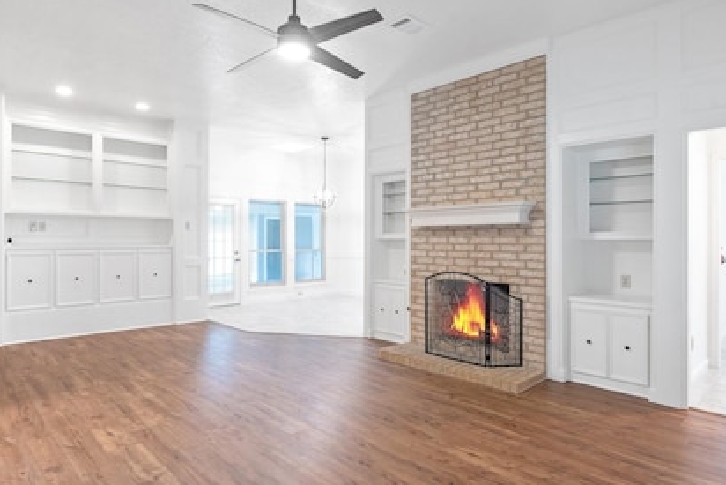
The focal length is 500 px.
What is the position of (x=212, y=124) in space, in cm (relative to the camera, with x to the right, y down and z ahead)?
(-242, -190, 803)

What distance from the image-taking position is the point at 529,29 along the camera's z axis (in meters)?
4.43

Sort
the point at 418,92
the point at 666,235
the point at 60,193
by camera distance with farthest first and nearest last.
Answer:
the point at 60,193
the point at 418,92
the point at 666,235

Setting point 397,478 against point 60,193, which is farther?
point 60,193

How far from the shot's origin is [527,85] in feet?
15.8

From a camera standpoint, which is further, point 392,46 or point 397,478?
point 392,46

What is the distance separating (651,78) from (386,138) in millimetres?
3100

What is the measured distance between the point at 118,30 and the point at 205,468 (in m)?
3.79

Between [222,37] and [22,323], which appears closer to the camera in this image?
[222,37]

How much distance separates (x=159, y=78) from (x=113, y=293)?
3.22 meters

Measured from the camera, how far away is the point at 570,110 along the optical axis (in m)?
4.52

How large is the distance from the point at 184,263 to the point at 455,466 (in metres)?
6.06

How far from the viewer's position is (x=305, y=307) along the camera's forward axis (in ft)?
30.7

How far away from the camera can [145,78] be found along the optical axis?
19.0ft

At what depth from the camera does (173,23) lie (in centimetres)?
433

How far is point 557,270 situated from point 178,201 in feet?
18.8

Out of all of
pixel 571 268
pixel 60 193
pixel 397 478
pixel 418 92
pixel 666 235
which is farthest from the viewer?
pixel 60 193

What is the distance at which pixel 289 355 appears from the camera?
5619 mm

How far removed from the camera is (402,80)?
19.2 feet

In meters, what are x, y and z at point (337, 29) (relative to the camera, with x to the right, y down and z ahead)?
(-0.17, -1.43, 3.33)

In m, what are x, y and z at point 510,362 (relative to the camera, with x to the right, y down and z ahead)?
(1.44, 1.17, 4.85)

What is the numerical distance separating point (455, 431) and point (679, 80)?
3.18 m

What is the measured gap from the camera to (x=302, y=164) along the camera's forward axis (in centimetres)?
1121
